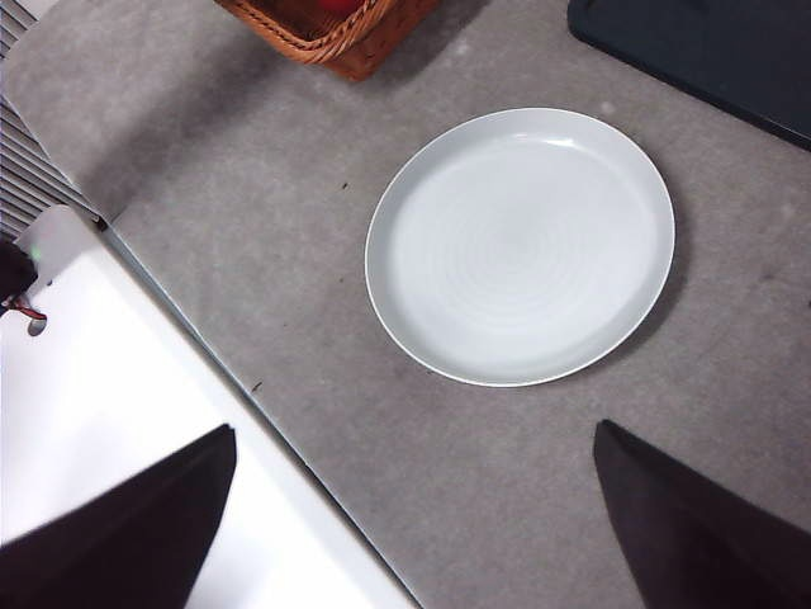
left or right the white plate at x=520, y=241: right
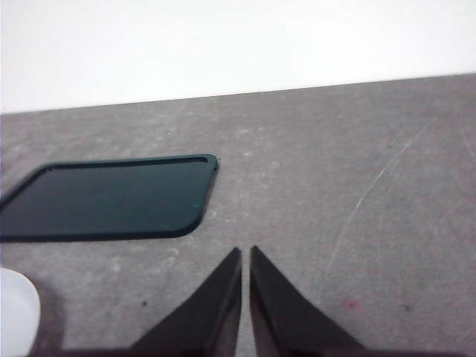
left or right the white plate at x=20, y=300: left
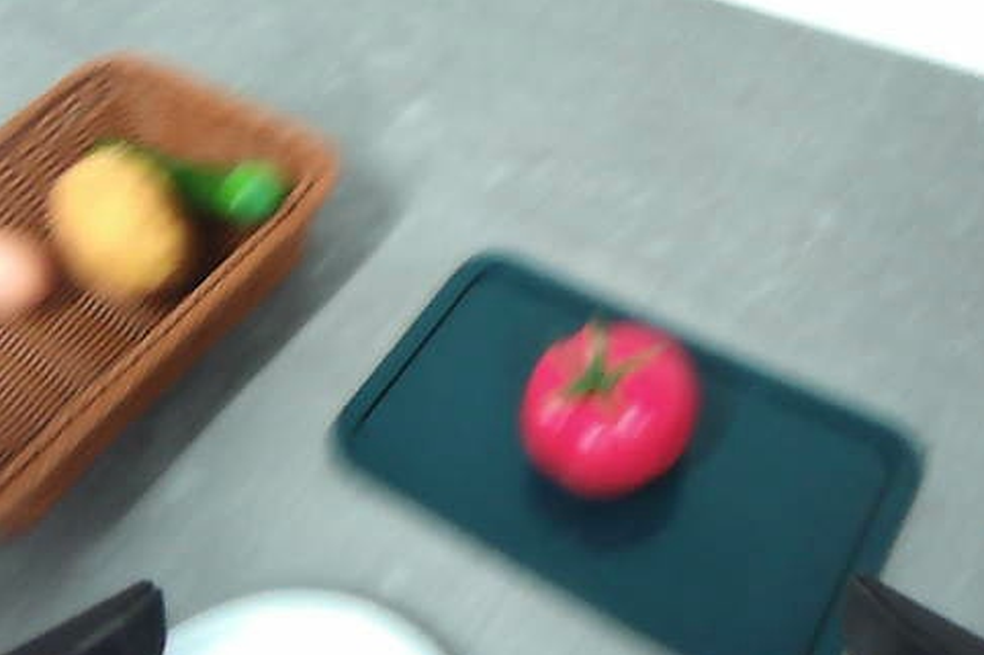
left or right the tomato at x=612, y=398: right
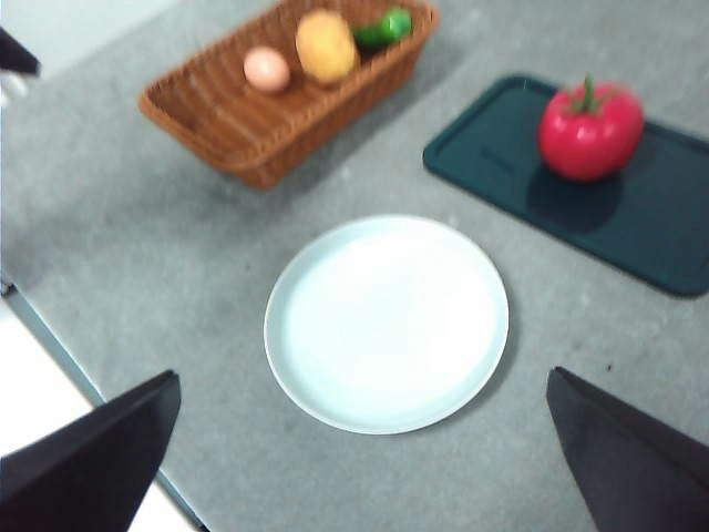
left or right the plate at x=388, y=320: right
